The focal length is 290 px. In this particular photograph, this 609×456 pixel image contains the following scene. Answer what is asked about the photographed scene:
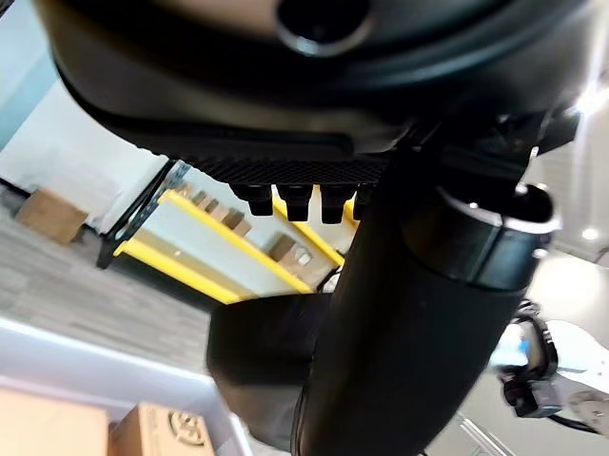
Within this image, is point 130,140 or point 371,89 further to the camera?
point 130,140

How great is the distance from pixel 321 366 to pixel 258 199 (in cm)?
8.5

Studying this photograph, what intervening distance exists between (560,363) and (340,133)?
34.5 cm

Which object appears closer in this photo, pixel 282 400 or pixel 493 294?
pixel 493 294

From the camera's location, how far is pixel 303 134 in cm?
6.0

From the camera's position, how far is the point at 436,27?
4.1 centimetres

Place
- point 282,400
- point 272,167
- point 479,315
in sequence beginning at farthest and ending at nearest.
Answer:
point 282,400 → point 272,167 → point 479,315

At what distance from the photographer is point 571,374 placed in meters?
0.280

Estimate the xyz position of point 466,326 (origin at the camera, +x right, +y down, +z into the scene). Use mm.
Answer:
(32, 18, 63)

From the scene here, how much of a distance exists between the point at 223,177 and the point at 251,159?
2.5 cm

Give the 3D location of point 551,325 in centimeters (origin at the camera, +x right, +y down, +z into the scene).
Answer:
(23.6, 8.5, 29.5)

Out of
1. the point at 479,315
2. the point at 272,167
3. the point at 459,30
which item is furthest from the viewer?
the point at 272,167

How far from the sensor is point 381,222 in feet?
0.213

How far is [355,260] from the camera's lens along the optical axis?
0.072m

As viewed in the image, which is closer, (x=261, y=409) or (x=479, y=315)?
(x=479, y=315)

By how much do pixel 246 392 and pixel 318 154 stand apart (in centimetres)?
11.7

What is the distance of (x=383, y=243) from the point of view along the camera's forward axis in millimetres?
64

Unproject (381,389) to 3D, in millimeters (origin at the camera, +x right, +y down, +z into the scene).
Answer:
(15, 36, 71)

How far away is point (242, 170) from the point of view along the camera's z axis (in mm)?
87

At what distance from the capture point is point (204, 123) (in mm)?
62

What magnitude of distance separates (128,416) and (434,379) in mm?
576

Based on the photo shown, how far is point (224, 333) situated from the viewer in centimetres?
14.3
